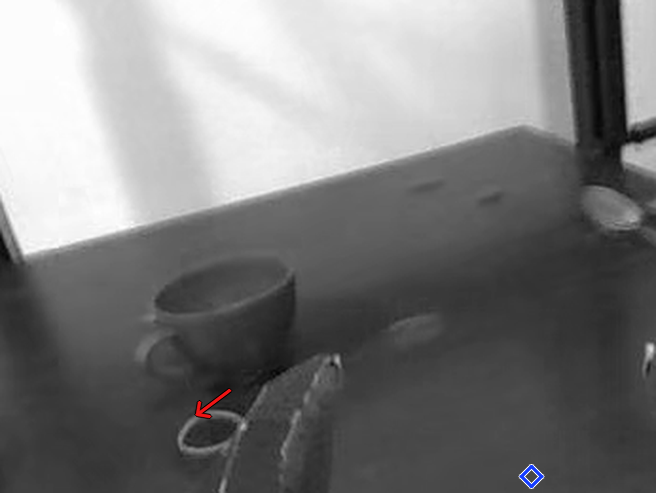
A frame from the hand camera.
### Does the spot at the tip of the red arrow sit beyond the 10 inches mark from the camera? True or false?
true

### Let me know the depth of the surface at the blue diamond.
13.6 inches

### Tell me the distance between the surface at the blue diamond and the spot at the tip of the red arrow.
7.8 inches

